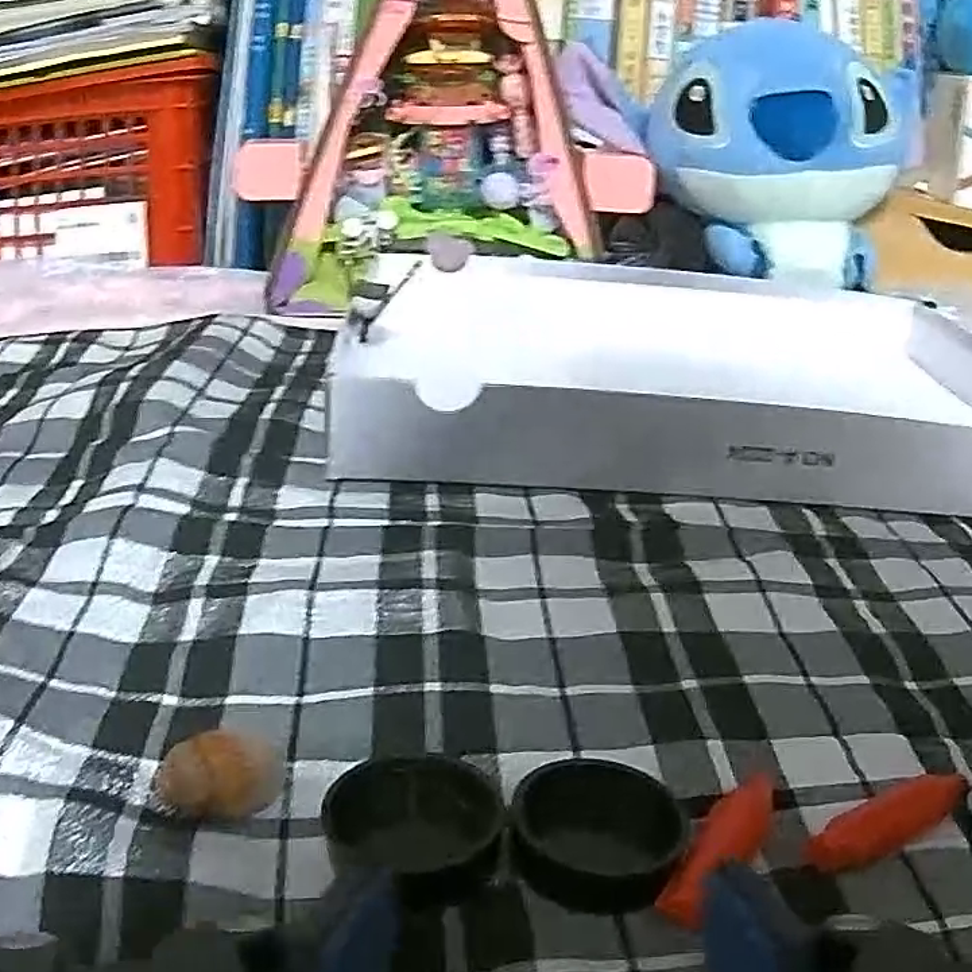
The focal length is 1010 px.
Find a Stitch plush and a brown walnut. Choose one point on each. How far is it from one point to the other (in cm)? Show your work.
Stitch plush: pixel (773, 144), depth ~ 46.9 cm
Brown walnut: pixel (216, 774), depth ~ 18.0 cm
Difference in the image plane ~ 33.0 cm
Depth difference = 46.9 - 18.0 = 28.9 cm
Straight-line distance = sqrt(difference in the image plane**2 + depth difference**2) = sqrt(33.0**2 + 28.9**2) = 43.9 cm
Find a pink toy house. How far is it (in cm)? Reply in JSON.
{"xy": [449, 84], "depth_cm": 45.5}
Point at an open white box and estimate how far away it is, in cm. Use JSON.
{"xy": [699, 434], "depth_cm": 31.1}
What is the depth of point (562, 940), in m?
0.17
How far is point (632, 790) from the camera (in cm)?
19.4
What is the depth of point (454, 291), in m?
0.48
